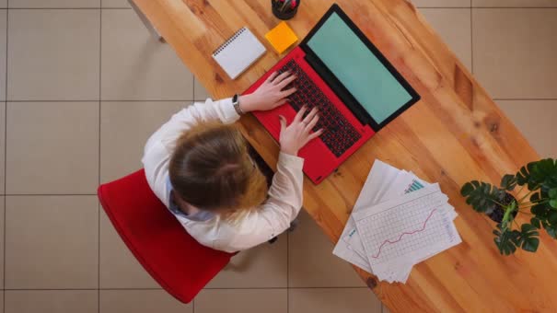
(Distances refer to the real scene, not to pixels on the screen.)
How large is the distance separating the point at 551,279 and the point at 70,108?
2.09m

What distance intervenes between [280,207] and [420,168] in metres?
0.44

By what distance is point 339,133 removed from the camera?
1.25 metres

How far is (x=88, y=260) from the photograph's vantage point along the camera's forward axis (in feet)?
6.71

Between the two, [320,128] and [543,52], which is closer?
[320,128]

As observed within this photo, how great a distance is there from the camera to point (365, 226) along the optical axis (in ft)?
4.20

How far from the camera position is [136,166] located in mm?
2055

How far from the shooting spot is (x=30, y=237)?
6.73 ft

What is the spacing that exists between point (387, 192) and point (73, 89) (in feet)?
5.27

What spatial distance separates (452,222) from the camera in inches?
50.5

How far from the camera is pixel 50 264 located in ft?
6.73

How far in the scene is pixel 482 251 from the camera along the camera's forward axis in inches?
50.3

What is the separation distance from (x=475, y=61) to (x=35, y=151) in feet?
7.27

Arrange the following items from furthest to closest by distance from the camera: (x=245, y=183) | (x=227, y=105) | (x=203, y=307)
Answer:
(x=203, y=307) → (x=227, y=105) → (x=245, y=183)

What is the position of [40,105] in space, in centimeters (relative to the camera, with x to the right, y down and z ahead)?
(-116, -25, 207)

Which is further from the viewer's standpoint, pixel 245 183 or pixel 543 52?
pixel 543 52

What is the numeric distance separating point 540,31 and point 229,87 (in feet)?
5.69

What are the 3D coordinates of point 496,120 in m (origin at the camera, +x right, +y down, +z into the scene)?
(0.67, -0.11, 1.29)

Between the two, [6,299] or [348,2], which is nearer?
[348,2]

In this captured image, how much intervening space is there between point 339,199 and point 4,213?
1.71m

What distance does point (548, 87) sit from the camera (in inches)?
83.2

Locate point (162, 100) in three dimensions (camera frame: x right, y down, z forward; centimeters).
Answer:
(-56, -27, 206)

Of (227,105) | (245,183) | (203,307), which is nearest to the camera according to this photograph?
(245,183)
